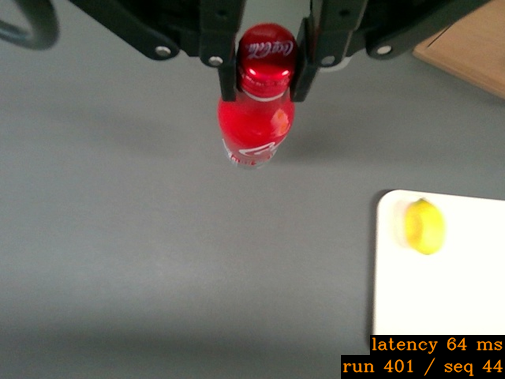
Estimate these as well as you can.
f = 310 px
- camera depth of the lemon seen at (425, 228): 44.7 centimeters
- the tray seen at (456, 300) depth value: 47.7 centimeters
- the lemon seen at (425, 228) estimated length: 8.1 centimeters
